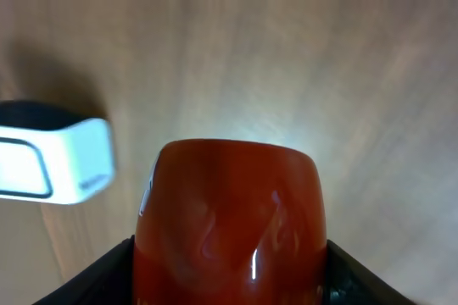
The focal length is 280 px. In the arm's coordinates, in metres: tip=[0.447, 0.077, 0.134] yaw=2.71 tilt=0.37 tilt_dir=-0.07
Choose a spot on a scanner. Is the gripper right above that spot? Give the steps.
Scanner: pixel (36, 161)
Going straight down, the gripper lands at: (292, 104)
Offset right in the picture ~ -0.215 m
Offset up in the picture ~ -0.061 m
Picture right, in the arm's axes = (cos(yaw), sin(yaw)) = (cos(2.71), sin(2.71)) = (-0.908, 0.418)
Picture up, in the arm's axes = (-sin(yaw), cos(yaw)) = (-0.418, -0.908)
Move = offset right * picture right + offset up * picture up = -0.215 * (-0.908, 0.418) + (-0.061) * (-0.418, -0.908) = (0.221, -0.034) m
Target = tip + move = (0.447, 0.077) + (0.221, -0.034) = (0.668, 0.043) m
Distance to move = sqrt(0.221**2 + (-0.034)**2) = 0.224 m
Lined up (within 0.02 m)? 0.224 >= 0.02, so no
